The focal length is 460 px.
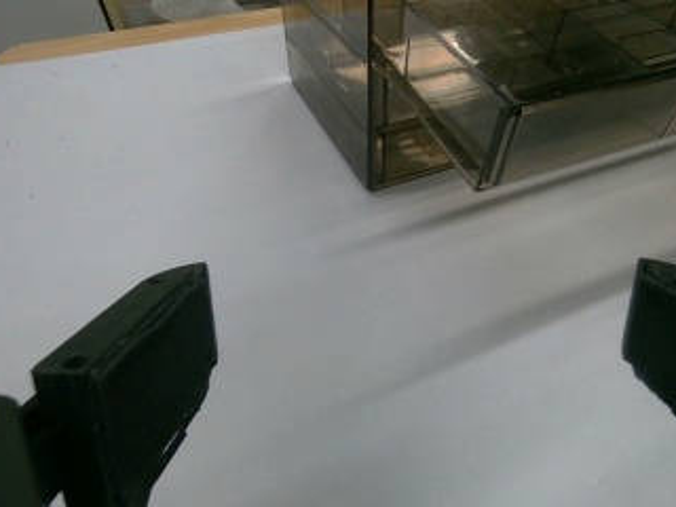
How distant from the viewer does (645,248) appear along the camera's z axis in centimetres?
20.9

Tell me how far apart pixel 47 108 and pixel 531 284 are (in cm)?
31.5

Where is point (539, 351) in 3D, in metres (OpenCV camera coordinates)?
(0.080, 0.039, 0.176)

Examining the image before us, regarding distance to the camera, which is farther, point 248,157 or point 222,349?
point 248,157

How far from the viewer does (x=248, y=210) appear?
0.238 meters

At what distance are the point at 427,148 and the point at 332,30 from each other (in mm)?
73

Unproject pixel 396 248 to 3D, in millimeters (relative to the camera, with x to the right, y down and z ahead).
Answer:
(28, -2, 216)

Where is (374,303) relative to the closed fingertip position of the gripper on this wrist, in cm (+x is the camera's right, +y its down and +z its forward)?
(-0.2, 1.4, 8.3)

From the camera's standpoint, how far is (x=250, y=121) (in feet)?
0.960

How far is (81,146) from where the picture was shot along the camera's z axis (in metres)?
0.281

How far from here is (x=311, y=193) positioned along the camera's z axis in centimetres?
24.5

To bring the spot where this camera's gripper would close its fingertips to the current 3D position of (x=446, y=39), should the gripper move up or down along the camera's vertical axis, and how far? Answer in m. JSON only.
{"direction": "up", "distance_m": 0.078}

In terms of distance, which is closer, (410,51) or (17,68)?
(410,51)

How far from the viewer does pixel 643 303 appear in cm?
7.7

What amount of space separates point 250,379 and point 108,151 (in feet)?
0.586

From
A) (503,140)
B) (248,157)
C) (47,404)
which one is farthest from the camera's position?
(248,157)

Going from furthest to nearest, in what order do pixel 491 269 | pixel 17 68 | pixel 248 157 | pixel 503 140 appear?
pixel 17 68, pixel 248 157, pixel 491 269, pixel 503 140

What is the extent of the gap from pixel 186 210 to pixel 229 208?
0.070 ft

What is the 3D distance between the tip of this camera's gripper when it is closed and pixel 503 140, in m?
0.053

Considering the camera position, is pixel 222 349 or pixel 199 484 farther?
pixel 222 349

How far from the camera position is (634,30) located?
0.752 feet

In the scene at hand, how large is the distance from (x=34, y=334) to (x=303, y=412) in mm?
116

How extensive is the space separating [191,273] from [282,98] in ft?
0.824

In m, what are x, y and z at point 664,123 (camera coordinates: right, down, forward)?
(0.116, -0.046, 0.154)

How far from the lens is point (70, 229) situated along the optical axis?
0.768 ft

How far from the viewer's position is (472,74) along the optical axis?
13.6 centimetres

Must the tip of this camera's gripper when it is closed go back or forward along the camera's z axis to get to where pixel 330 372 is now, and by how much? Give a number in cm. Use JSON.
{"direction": "forward", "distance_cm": 6.2}
